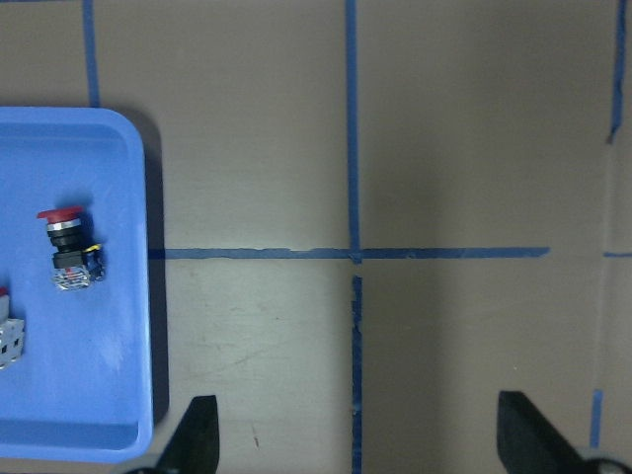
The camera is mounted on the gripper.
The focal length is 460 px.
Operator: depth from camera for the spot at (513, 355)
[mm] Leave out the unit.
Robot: 454
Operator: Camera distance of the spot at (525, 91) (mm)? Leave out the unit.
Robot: 420
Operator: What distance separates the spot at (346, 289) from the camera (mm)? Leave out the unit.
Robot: 448
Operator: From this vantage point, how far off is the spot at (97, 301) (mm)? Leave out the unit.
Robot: 451
